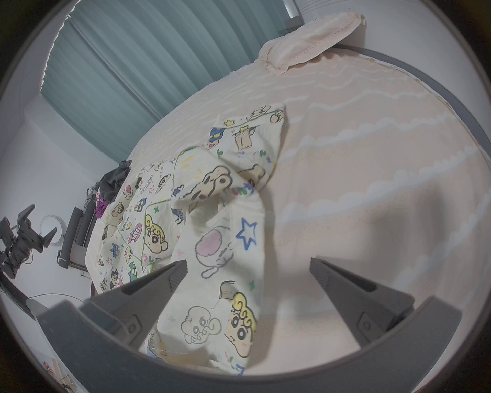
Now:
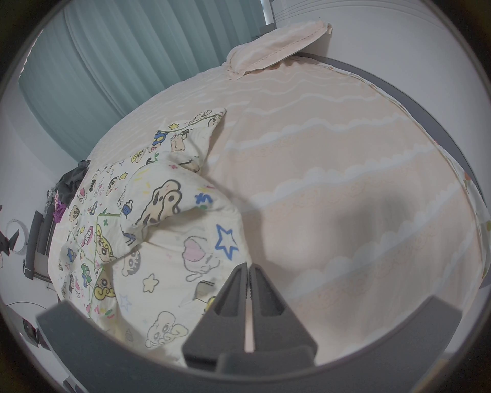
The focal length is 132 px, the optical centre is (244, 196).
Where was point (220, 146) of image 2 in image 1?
[293, 143]
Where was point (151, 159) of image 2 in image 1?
[213, 156]
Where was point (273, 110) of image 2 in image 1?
[339, 105]
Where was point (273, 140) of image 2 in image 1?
[351, 138]
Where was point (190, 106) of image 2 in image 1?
[239, 102]
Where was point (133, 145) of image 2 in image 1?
[181, 143]
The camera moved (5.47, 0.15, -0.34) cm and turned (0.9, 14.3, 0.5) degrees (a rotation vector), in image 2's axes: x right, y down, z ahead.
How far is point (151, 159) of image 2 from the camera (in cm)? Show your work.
Match in image 1: (213, 156)
Lens distortion: too large to triangulate
Depth by eye ≈ 18.8 cm
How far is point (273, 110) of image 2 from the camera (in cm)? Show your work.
Match in image 1: (339, 105)
Lens distortion: too large to triangulate
Depth by eye ≈ 18.6 cm
